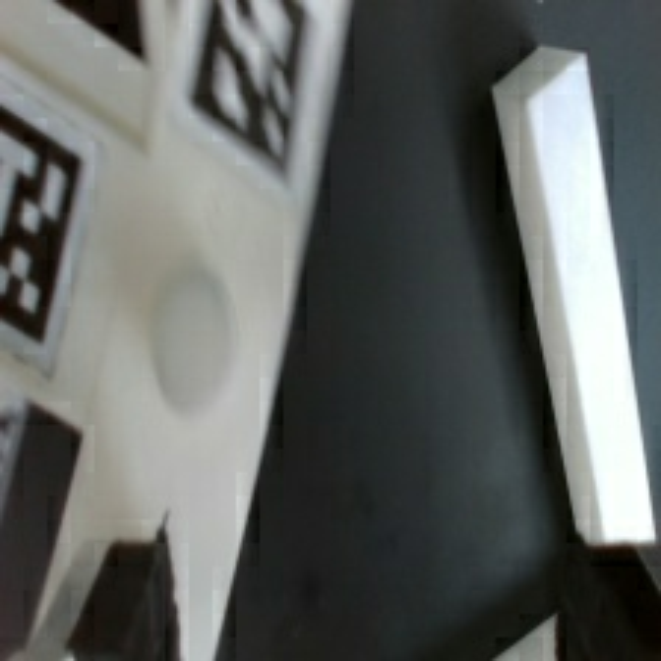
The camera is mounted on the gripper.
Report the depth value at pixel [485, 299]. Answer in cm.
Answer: Around 19.9 centimeters.
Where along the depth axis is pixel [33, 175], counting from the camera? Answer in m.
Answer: Around 0.169 meters.
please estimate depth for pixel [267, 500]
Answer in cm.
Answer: Around 21.0 centimeters.
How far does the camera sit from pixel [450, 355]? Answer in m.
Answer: Around 0.203 meters.
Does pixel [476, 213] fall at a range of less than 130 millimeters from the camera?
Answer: No.
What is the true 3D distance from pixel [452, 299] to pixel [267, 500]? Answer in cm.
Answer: Around 9.6 centimeters.
